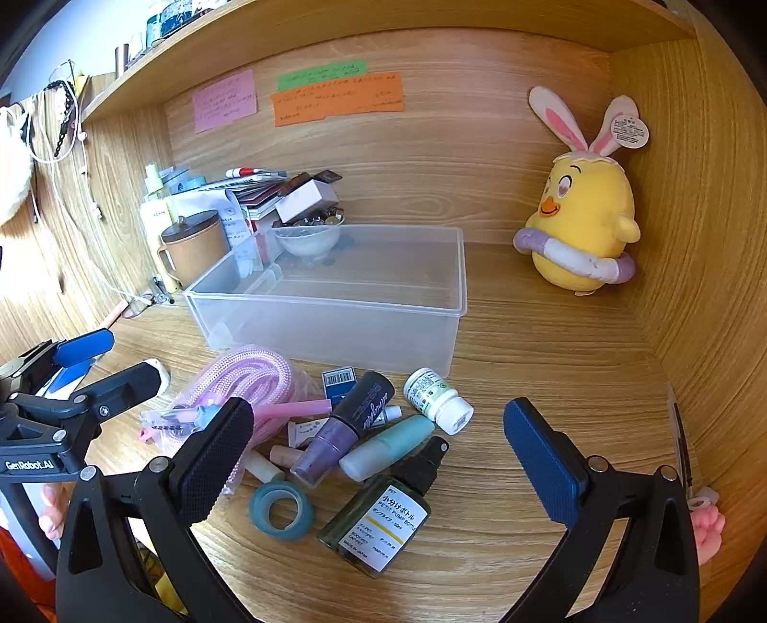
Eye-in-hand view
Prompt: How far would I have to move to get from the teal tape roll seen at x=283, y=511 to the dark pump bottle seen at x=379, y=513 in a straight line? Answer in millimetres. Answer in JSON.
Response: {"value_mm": 78}

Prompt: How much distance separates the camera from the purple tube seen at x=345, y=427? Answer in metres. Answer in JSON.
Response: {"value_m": 0.172}

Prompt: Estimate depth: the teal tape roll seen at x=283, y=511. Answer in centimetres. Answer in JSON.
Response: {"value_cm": 15.9}

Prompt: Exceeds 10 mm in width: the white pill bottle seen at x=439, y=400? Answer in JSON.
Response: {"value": true}

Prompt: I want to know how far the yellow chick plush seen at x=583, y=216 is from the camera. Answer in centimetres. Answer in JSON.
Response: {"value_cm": 24.5}

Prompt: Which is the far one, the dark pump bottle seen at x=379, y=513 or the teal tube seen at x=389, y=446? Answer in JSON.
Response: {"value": "teal tube"}

